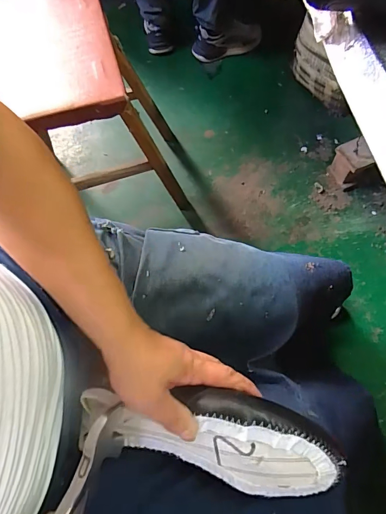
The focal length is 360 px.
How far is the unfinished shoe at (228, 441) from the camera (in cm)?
33.8
